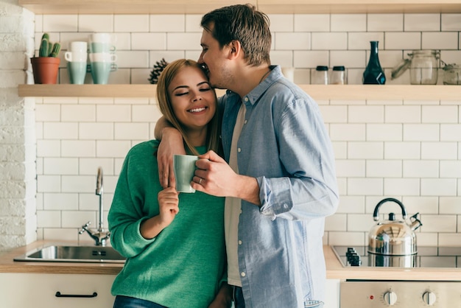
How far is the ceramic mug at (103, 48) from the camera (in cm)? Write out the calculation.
Edges: (89, 47), (115, 47)
Physical size ≈ 13.6 cm
Size in pixels = 115 - 89 = 26 px
Focal length ≈ 570 px
Distance = focal length · physical size / size in pixels = 570 · 13.6 / 26 = 298.2 cm
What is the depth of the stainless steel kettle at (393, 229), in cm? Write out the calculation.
Edges: (393, 197), (393, 255)
Physical size ≈ 27.7 cm
Size in pixels = 255 - 197 = 58 px
Distance = focal length · physical size / size in pixels = 570 · 27.7 / 58 = 272.2 cm
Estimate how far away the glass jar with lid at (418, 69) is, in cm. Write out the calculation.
Edges: (391, 70), (438, 70)
Physical size ≈ 23.7 cm
Size in pixels = 438 - 391 = 47 px
Distance = focal length · physical size / size in pixels = 570 · 23.7 / 47 = 287.4 cm
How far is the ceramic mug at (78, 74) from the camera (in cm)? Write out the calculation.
Edges: (76, 61), (76, 84)
Physical size ≈ 11.8 cm
Size in pixels = 84 - 61 = 23 px
Distance = focal length · physical size / size in pixels = 570 · 11.8 / 23 = 292.4 cm
